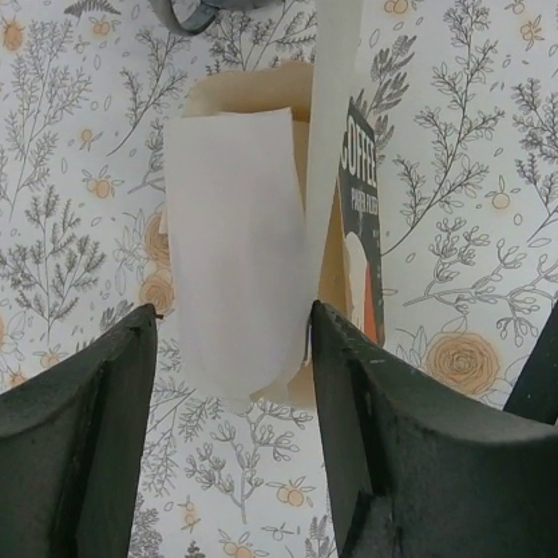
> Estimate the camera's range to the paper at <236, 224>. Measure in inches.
6.7 in
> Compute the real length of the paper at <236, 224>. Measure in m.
0.094 m
